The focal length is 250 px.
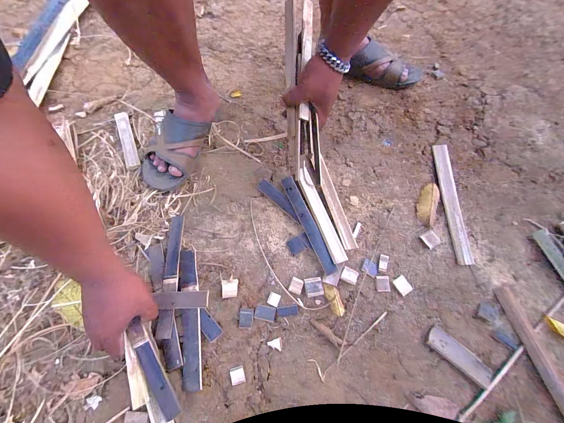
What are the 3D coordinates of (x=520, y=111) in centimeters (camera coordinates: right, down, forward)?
(58.8, -24.6, 62.6)

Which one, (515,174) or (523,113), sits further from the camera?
(523,113)

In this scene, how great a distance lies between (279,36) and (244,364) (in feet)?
2.89

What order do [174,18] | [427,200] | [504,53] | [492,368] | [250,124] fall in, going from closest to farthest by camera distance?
1. [174,18]
2. [492,368]
3. [427,200]
4. [250,124]
5. [504,53]

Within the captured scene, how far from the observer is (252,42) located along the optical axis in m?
0.76

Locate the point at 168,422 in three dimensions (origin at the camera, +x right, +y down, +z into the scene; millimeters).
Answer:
(-163, 304, 360)

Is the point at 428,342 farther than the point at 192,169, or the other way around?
the point at 192,169

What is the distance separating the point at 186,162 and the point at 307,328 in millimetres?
396

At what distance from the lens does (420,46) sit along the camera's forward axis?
0.75m

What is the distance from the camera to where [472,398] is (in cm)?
39.3

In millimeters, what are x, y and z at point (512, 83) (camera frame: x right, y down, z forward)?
(641, -358, 708)

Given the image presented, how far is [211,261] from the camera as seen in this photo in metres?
0.47

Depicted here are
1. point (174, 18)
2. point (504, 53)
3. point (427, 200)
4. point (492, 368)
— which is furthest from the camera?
point (504, 53)

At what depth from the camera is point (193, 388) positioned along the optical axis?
1.275 ft

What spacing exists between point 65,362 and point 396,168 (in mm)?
713

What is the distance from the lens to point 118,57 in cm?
73.7

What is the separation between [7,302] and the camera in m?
0.46

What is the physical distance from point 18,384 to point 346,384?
523 mm

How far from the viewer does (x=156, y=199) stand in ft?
1.70

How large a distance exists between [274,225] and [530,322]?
0.48 m

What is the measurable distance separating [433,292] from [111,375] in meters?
0.57

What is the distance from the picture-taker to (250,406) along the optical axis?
15.35 inches
